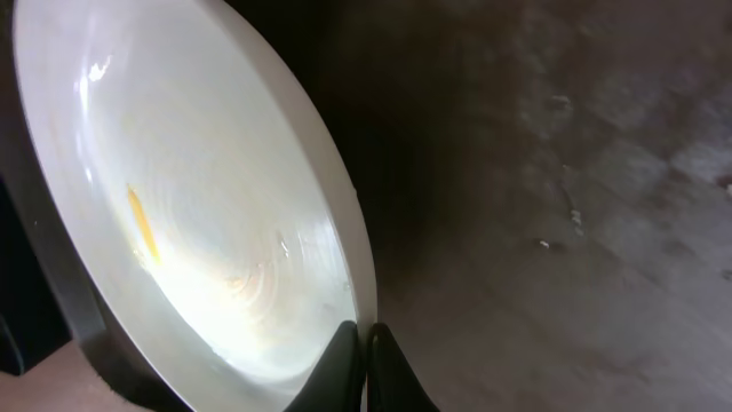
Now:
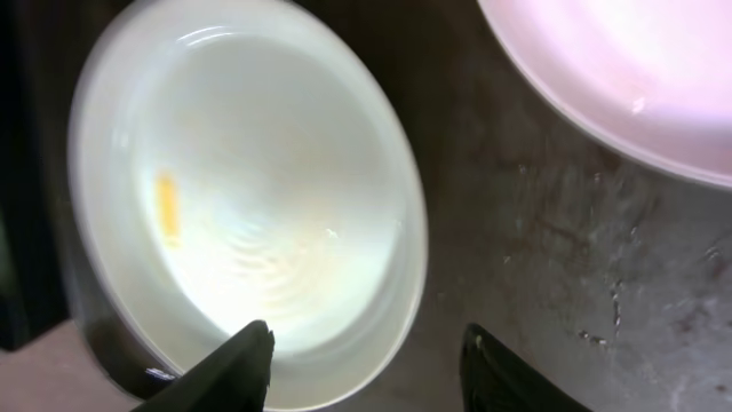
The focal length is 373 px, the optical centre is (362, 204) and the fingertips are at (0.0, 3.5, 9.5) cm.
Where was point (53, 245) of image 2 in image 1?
[38, 270]
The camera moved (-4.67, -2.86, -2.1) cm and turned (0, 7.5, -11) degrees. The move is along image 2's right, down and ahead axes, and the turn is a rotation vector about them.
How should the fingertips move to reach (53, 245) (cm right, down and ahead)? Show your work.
In image 1: (38, 270)
Lens distortion: small
With the camera's turn undone = (38, 270) rotated by (0, -7.5, 11) degrees = (-67, 202)
Parallax in x = -67 - 53 = -120 px
Pixels from centre = -67 - 362 = -429 px
Depth = (focal length × move right - pixels from centre × move ahead) / parallax = (373 × (-4.67) - (-429) × (-2.1)) / (-120) = (-1741.91 - 900.9) / (-120) = -2642.81 / (-120) = 22.0 cm
Right of the camera ≈ -18.5 cm
Down from the camera ≈ 2.5 cm
Offset = (right, down, depth) - fingertips = (-18.5, 2.5, 22.0) - (0.0, 3.5, 9.5) = (-18.5, -1.0, 12.5) cm
Is that point where the fingertips would close? no
